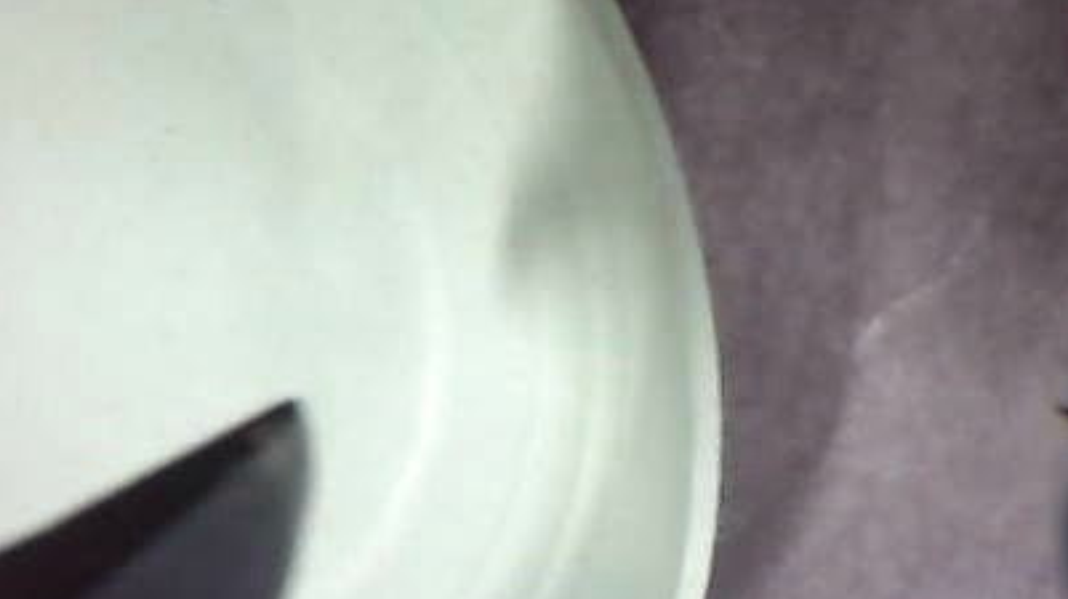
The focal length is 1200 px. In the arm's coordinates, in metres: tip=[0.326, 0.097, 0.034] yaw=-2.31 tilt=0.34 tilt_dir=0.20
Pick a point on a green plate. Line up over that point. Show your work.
Green plate: at (147, 97)
Spot straight below the gripper: (726, 395)
Offset right in the image ~ -0.084 m
Offset up in the image ~ 0.033 m
Image right, in the arm's axes = (cos(yaw), sin(yaw)) = (cos(-2.31), sin(-2.31)) = (-0.674, -0.739)
Image up, in the arm's axes = (-sin(yaw), cos(yaw)) = (0.739, -0.674)
Move = offset right * image right + offset up * image up = -0.084 * (-0.674, -0.739) + 0.033 * (0.739, -0.674) = (0.081, 0.040) m
Goal = tip + move = (0.326, 0.097) + (0.081, 0.040) = (0.407, 0.137) m
Distance to move = sqrt(0.081**2 + 0.040**2) = 0.090 m
Lined up to begin with (within 0.02 m)? 0.090 >= 0.02, so no
